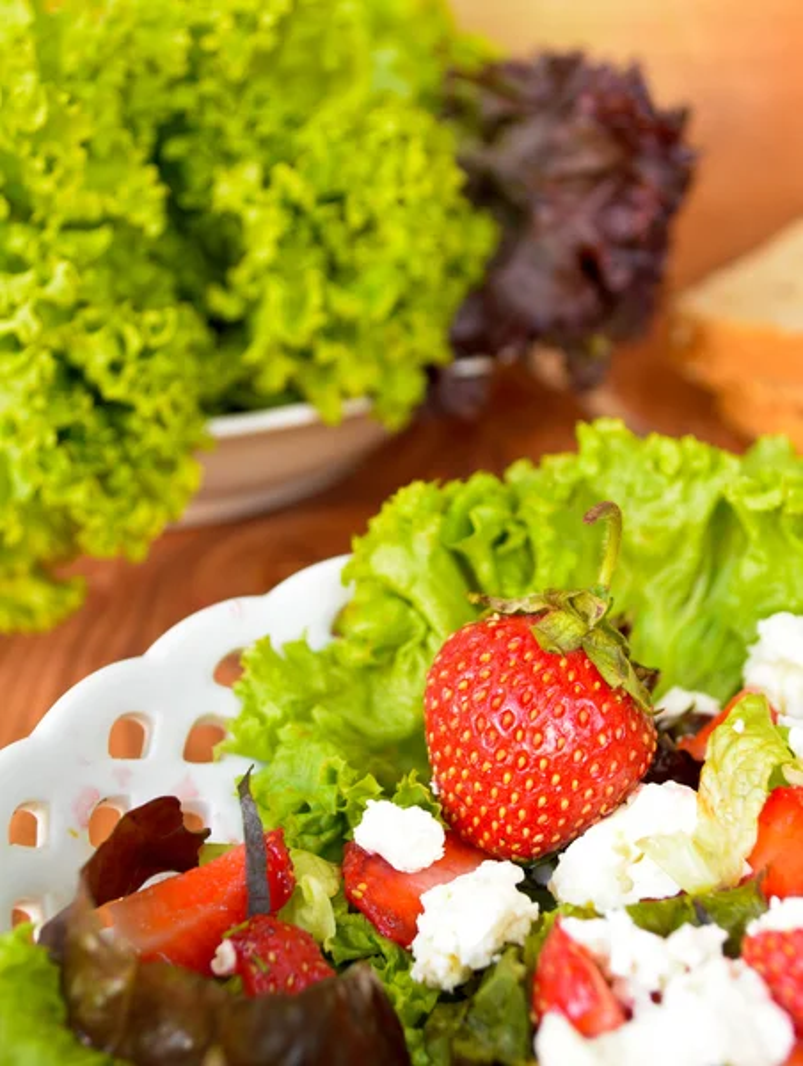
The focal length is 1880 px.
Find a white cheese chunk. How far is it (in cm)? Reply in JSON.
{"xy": [622, 853], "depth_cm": 28.0}
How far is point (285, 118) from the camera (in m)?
0.408
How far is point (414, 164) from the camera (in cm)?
41.5
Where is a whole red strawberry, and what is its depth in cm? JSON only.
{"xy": [539, 720], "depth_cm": 28.3}
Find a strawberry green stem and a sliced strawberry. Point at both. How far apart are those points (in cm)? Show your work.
Strawberry green stem: pixel (612, 537), depth ≈ 29.3 cm
Sliced strawberry: pixel (198, 906), depth ≈ 27.6 cm
Difference in the image plane ≈ 8.3 cm
Depth difference = 29.3 − 27.6 = 1.7 cm
Straight-line distance = √(difference in the image plane² + depth difference²) = √(8.3² + 1.7²) = 8.5 cm
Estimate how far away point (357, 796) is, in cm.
29.7
